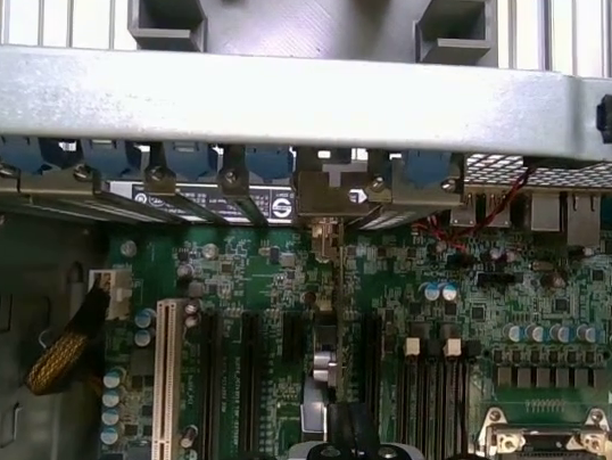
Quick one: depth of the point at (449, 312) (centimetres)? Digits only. 23.3
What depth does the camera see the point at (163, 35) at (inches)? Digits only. 8.7
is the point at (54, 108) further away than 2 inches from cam yes
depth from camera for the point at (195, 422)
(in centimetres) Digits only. 22.4
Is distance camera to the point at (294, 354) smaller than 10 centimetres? no
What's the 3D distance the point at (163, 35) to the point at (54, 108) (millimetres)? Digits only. 160
